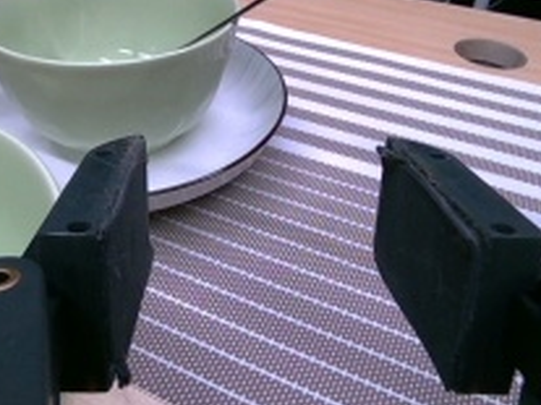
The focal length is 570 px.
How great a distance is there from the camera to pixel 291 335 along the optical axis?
214mm

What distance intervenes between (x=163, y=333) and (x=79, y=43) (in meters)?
0.179

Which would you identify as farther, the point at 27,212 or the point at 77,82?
the point at 77,82

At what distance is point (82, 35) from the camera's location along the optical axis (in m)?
0.303

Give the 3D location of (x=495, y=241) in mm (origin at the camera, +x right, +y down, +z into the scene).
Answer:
(28, 5, 74)

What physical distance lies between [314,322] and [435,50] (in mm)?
266

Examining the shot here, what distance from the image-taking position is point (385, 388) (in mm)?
202

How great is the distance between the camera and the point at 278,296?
227 mm

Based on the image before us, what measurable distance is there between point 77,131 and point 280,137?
0.378 feet

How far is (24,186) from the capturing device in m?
0.144

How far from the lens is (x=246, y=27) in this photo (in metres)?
0.421

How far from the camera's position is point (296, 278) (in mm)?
235

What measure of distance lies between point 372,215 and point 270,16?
234 millimetres

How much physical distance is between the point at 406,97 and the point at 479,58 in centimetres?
9.0

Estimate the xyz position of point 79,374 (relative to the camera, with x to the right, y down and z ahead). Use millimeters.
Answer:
(-26, 23, 77)

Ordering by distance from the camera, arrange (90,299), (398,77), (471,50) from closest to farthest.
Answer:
1. (90,299)
2. (398,77)
3. (471,50)

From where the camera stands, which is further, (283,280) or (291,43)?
(291,43)

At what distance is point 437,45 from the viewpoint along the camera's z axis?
0.420 metres

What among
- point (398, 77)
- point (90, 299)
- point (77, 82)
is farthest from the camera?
point (398, 77)

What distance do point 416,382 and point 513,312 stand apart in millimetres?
135

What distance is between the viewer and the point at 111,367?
77 millimetres

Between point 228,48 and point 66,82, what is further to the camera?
point 228,48

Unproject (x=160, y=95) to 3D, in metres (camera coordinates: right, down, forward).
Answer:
(-0.046, -0.045, 0.231)
